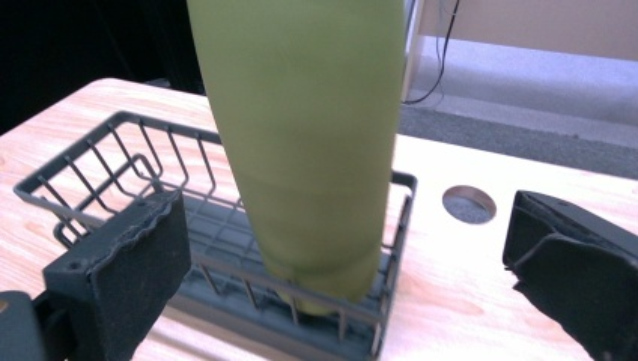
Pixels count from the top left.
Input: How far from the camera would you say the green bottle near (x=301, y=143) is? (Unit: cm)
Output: 10.9 cm
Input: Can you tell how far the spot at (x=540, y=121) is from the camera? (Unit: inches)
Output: 58.1 in
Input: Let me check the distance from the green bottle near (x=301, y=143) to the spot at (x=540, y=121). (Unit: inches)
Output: 67.8 in
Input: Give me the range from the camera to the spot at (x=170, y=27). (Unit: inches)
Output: 50.1 in
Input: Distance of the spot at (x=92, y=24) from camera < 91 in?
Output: Yes
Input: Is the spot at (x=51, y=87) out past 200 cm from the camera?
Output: No
